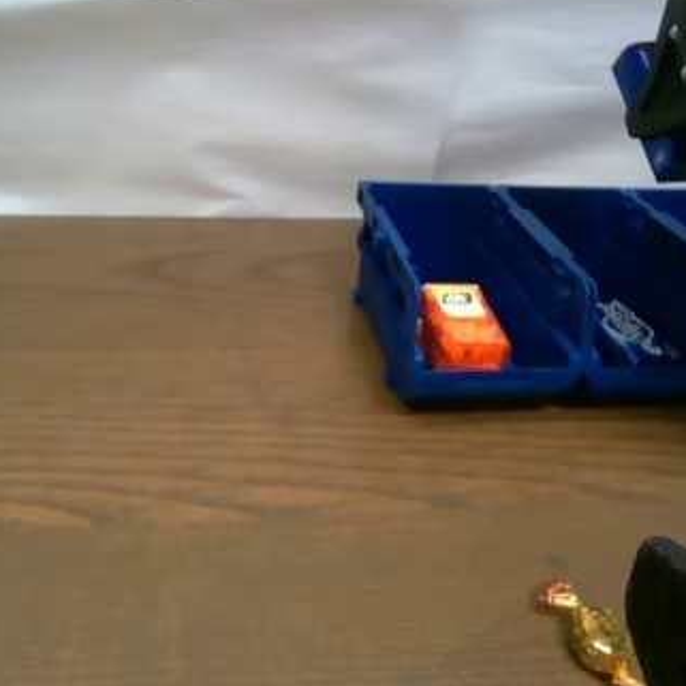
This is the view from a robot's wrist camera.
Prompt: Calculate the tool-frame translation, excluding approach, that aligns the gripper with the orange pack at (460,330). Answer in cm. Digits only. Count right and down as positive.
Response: [8.4, 10.6]

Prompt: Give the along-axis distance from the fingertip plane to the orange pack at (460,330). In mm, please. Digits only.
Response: 286

